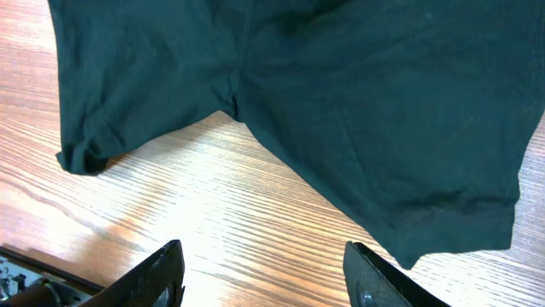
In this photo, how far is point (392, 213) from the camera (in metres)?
0.308

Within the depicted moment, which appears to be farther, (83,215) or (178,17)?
(83,215)

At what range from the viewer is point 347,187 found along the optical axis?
0.315 meters

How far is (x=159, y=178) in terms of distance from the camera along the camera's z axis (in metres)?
0.399

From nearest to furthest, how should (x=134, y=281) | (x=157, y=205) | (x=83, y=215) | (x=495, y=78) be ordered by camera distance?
(x=134, y=281), (x=495, y=78), (x=157, y=205), (x=83, y=215)

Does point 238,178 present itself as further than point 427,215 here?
Yes

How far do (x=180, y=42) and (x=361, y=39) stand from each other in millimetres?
219

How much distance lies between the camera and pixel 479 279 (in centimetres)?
31.7

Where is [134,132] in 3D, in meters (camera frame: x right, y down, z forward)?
(-0.186, -0.027, 0.377)

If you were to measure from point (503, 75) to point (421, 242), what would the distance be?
7.57 inches

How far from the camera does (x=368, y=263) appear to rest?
75 mm

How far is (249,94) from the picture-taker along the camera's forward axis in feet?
1.103

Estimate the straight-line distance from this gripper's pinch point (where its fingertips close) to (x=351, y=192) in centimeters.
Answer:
24.0

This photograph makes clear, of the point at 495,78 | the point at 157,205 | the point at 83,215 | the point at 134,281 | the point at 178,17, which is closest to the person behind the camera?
the point at 134,281

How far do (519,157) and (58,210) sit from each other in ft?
2.086

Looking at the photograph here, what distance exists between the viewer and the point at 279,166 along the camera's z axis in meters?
0.357

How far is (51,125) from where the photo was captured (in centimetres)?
43.4

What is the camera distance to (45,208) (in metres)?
0.457

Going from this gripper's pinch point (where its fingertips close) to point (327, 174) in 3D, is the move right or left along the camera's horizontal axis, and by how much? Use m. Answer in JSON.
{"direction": "right", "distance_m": 0.066}

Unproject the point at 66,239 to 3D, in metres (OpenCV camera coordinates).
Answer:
(-0.338, 0.144, 0.455)

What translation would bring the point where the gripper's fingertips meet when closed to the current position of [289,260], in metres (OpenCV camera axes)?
(0.026, 0.109, 0.274)

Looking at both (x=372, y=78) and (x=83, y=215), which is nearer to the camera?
(x=372, y=78)

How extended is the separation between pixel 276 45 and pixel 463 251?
0.313m

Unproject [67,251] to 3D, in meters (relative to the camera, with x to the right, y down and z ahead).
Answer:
(-0.338, 0.166, 0.457)

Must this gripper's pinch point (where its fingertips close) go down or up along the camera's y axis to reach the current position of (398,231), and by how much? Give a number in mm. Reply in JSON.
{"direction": "down", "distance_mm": 53}

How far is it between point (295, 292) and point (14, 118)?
20.52 inches

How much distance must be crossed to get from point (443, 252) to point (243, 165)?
0.864ft
